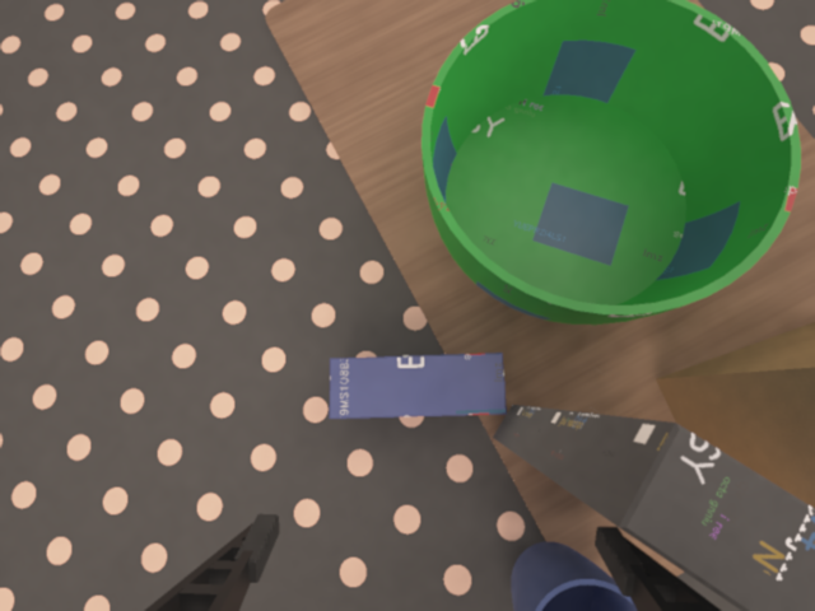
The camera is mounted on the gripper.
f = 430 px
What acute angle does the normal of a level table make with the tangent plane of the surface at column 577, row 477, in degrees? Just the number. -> 0
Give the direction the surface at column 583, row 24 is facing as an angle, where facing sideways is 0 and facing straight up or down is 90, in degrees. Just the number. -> 3
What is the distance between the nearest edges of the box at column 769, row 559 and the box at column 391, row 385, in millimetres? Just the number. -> 4
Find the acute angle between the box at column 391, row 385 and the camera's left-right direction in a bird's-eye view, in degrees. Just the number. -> 2
